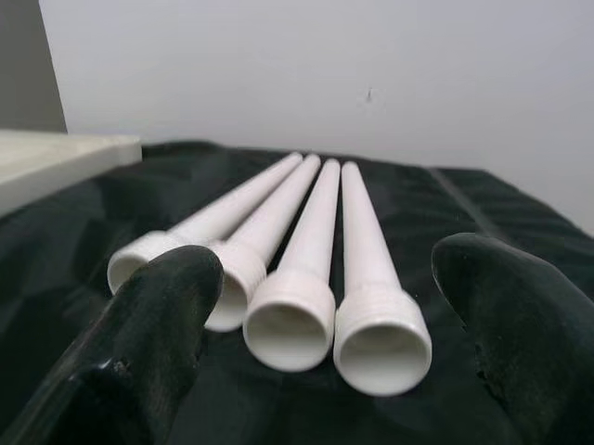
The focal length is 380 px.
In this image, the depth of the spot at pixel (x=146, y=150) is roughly 627mm.
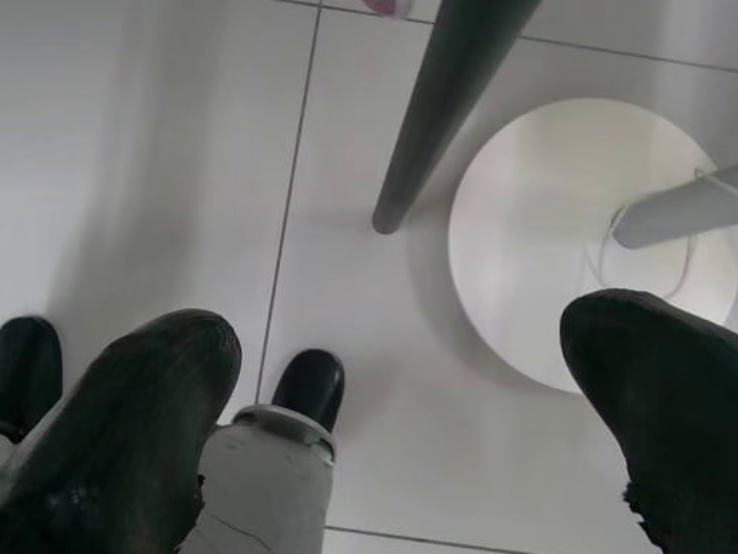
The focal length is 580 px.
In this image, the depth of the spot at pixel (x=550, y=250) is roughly 615mm.
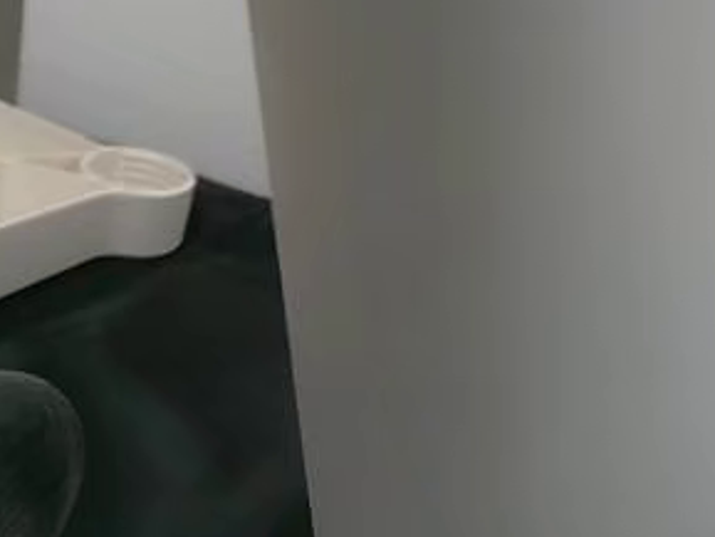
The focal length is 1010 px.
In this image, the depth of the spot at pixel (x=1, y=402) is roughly 85mm.
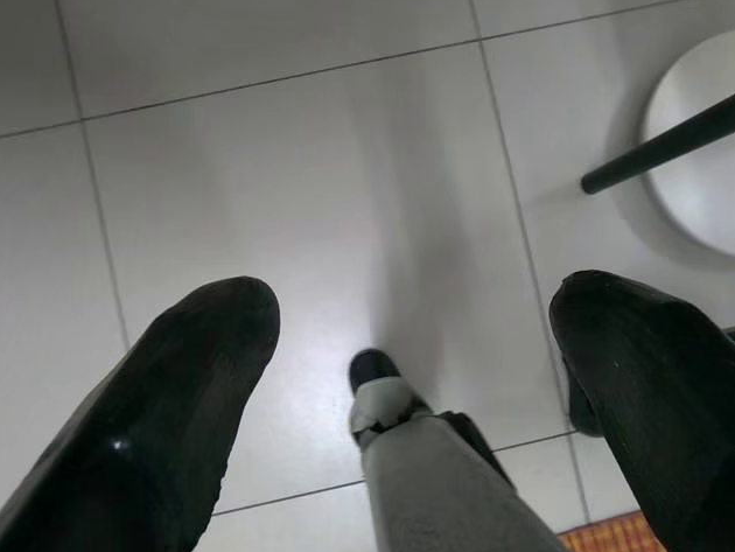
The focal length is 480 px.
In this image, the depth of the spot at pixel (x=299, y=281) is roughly 648mm.
